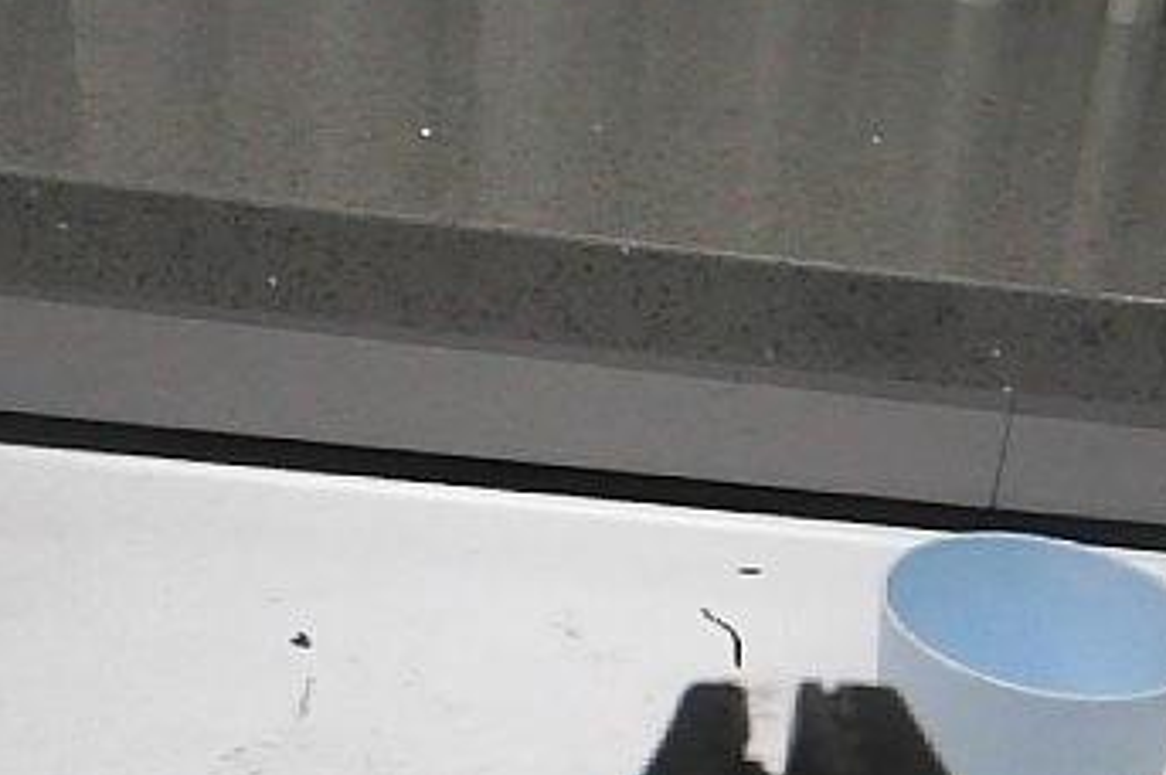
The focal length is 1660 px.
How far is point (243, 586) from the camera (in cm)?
51.1
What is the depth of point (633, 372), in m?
0.583
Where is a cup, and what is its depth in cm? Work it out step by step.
Location: (1045, 708)
Edge pixels: (879, 647), (1164, 766)
Apparent size = sqrt((1164 - 879)**2 + (766 - 647)**2) = 309 px
Real size ~ 6.8 cm
Depth = focal length * real size / apparent size = 1660 * 6.8 / 309 = 36.5 cm
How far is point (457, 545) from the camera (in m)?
0.551
